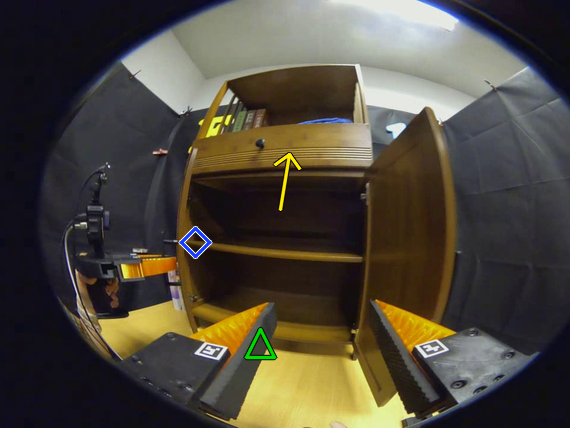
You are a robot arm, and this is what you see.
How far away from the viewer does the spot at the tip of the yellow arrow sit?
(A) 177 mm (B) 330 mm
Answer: (B) 330 mm
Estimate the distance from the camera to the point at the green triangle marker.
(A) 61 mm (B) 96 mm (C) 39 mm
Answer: (B) 96 mm
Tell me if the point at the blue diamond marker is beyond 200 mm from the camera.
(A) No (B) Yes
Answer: (B) Yes
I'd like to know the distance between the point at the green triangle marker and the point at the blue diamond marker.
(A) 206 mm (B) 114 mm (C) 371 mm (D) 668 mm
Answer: (C) 371 mm
